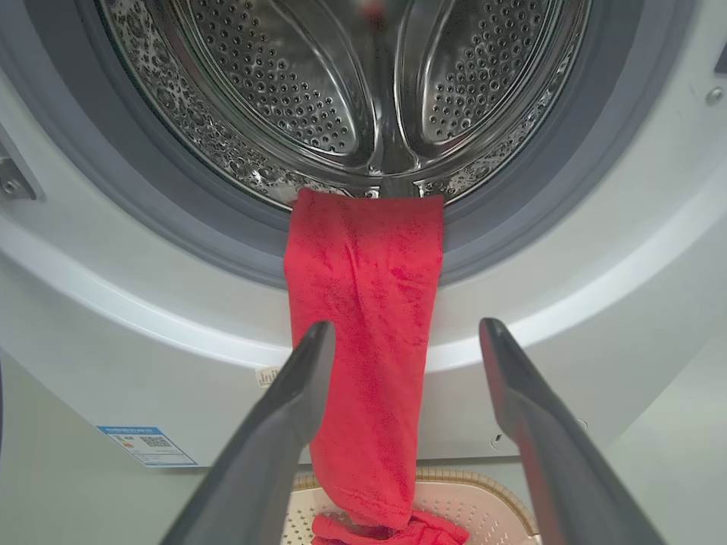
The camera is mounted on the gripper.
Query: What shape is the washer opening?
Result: Round
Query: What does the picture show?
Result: A gripper's two dark fingers are in front of an open front-loading washing machine, with red fabric draped from its drum down to a light-coloured basket.
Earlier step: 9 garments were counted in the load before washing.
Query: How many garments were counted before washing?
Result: 9 garments were counted before washing.
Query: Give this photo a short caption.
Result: A red cloth hangs from an open washing machine into a basket below.
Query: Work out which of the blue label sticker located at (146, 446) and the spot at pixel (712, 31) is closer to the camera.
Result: The spot at pixel (712, 31).
